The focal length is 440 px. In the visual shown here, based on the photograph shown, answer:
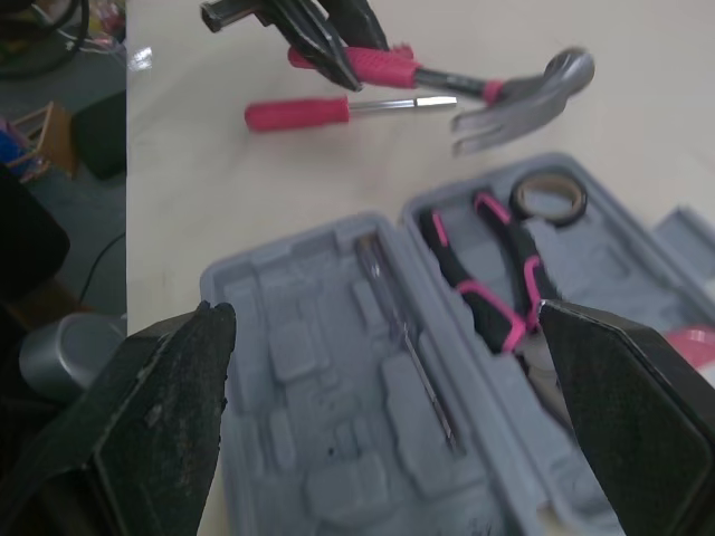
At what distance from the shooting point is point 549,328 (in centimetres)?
9.8

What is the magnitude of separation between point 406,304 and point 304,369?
6.4 cm

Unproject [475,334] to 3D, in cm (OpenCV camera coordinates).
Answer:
(6.0, 3.2, 21.9)

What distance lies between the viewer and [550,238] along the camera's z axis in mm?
255

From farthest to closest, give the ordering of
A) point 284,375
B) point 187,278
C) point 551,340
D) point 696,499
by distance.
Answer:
point 187,278
point 284,375
point 551,340
point 696,499

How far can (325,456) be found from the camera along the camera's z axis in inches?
8.03

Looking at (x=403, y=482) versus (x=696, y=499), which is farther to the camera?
(x=403, y=482)

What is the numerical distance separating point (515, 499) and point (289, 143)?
0.295m

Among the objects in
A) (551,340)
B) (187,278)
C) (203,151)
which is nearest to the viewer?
(551,340)

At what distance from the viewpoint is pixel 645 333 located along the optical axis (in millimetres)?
71

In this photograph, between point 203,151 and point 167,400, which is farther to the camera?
point 203,151

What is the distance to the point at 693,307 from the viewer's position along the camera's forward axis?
226mm

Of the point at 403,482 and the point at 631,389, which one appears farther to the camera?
the point at 403,482

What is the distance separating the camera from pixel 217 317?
0.290ft

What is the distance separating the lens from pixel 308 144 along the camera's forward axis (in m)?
0.356

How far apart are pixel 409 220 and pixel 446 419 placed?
117 mm

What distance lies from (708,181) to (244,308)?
1.015ft

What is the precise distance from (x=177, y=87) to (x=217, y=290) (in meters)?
0.280

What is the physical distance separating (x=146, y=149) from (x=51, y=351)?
0.651 feet

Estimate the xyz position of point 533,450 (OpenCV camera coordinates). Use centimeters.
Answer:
(7.7, 7.8, 18.8)

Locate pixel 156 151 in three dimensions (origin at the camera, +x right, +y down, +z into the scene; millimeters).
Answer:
(-173, -103, 378)

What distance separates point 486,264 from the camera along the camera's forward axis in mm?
252

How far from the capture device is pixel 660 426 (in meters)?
0.061
